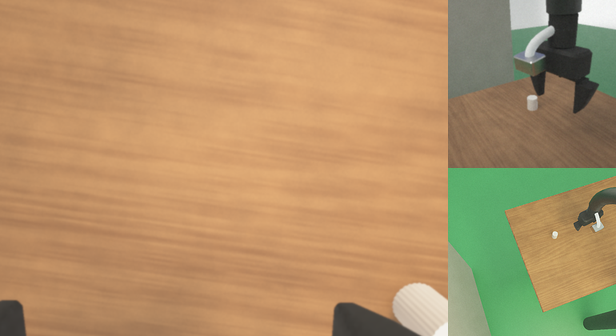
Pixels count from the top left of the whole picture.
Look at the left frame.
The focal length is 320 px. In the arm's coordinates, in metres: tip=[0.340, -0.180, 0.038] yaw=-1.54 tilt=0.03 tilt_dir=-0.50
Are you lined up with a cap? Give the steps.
Cap: at (433, 318)
Spot straight below the gripper: (195, 219)
Offset right in the image: about 0.113 m
Offset up in the image: about -0.039 m
Image right, in the arm's axes = (cos(yaw), sin(yaw)) = (cos(-1.54), sin(-1.54)) = (0.031, -1.000)
Image up, in the arm's axes = (-sin(yaw), cos(yaw)) = (1.000, 0.031)
Move = offset right * image right + offset up * image up = 0.113 * (0.031, -1.000) + (-0.039) * (1.000, 0.031) = (-0.035, -0.114) m
Goal = tip + move = (0.340, -0.180) + (-0.035, -0.114) = (0.305, -0.294) m
Length of the move = sqrt((-0.035)^2 + (-0.114)^2) = 0.119 m
Lined up (within 0.02 m)? 0.119 >= 0.02, so no
